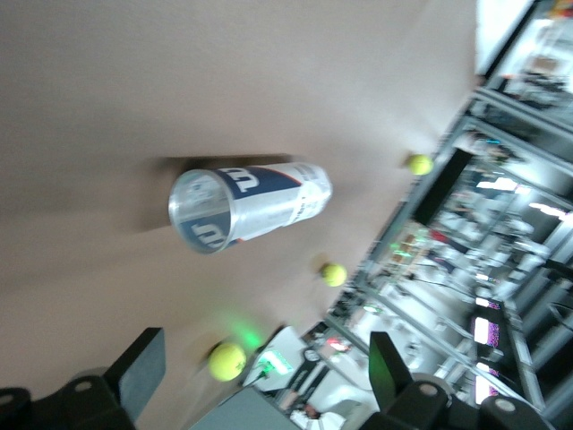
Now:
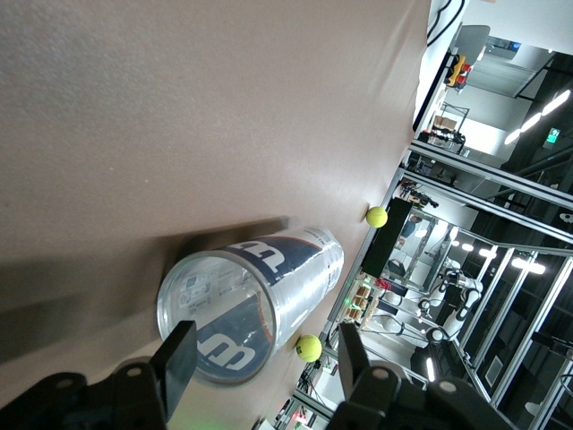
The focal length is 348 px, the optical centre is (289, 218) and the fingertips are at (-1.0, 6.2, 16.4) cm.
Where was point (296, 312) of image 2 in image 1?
[254, 220]
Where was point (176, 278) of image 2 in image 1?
[183, 183]
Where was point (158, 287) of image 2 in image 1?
[170, 190]
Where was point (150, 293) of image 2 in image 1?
[164, 193]
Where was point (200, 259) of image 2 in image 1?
[200, 174]
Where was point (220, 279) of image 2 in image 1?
[220, 191]
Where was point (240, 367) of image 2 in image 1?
[215, 247]
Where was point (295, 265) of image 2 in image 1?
[265, 190]
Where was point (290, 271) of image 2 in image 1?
[258, 194]
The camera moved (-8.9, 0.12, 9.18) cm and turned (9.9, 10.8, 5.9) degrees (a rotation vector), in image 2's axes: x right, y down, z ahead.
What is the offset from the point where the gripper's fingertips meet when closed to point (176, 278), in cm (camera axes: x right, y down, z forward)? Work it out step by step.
Same point in image 1: (183, 183)
Lens distortion: small
Corrected for the turn = (183, 183) rotated by (-9.9, -10.8, -5.9) degrees = (106, 259)
Parallax in x = 106 − 176 = -70 px
Pixels from centre = 106 − 289 = -183 px
Depth = (focal length × move right − pixels from centre × move ahead) ÷ parallax = (348 × (-8.9) − (-183) × 9.18) ÷ (-70) = (-3097.2 − (-1679.94)) ÷ (-70) = -1417.26 ÷ (-70) = 20.2 cm
Right of the camera = (x − centre x) × depth ÷ focal length = (176 − 289) × 20.2 ÷ 348 = -6.6 cm
Down from the camera = (y − centre y) × depth ÷ focal length = (278 − 218) × 20.2 ÷ 348 = 3.5 cm
From the fingertips = (right, down, depth) − fingertips = (-6.6, 3.5, 20.2) − (-1.0, 6.2, 16.4) = (-5.6, -2.7, 3.8) cm
Would closing now pinch that exact spot? no
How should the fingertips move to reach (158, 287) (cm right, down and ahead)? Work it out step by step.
Same point in image 1: (170, 190)
Lens distortion: small
Corrected for the turn = (170, 190) rotated by (-9.9, -10.8, -5.9) degrees = (91, 268)
Parallax in x = 91 − 158 = -67 px
Pixels from centre = 91 − 289 = -198 px
Depth = (focal length × move right − pixels from centre × move ahead) ÷ parallax = (348 × (-8.9) − (-198) × 9.18) ÷ (-67) = (-3097.2 − (-1817.64)) ÷ (-67) = -1279.56 ÷ (-67) = 19.1 cm
Right of the camera = (x − centre x) × depth ÷ focal length = (158 − 289) × 19.1 ÷ 348 = -7.2 cm
Down from the camera = (y − centre y) × depth ÷ focal length = (287 − 218) × 19.1 ÷ 348 = 3.8 cm
From the fingertips = (right, down, depth) − fingertips = (-7.2, 3.8, 19.1) − (-1.0, 6.2, 16.4) = (-6.2, -2.4, 2.7) cm
Would closing now pinch that exact spot? no
